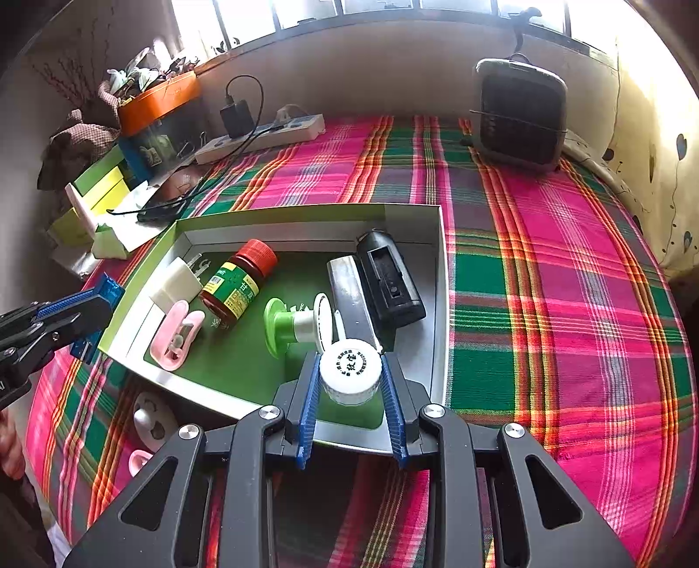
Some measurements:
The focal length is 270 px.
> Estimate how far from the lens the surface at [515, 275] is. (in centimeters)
That's 16.1 cm.
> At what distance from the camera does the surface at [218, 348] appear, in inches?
Roughly 6.4 in.
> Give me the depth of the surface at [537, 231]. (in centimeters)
It's 18.4 cm away.
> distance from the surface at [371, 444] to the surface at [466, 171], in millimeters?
That's roughly 272 mm.
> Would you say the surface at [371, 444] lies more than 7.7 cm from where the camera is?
Yes.
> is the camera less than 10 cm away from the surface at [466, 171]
No.
